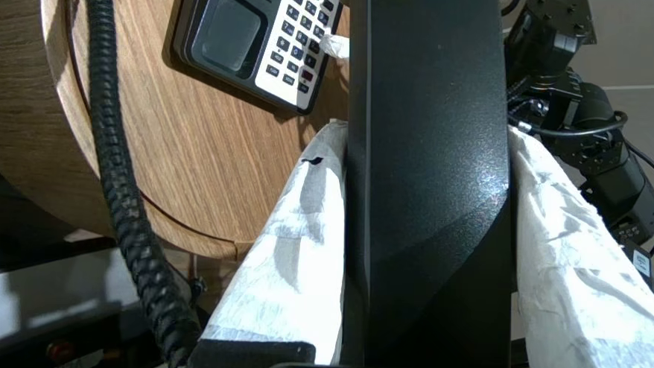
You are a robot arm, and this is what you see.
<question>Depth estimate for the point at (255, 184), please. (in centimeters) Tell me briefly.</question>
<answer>From the viewpoint of this photo, the point at (255, 184) is 47.2cm away.</answer>
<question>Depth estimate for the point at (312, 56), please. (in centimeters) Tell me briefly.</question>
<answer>From the viewpoint of this photo, the point at (312, 56) is 46.9cm away.</answer>
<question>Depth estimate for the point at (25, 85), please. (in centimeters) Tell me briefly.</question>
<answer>From the viewpoint of this photo, the point at (25, 85) is 33.1cm away.</answer>
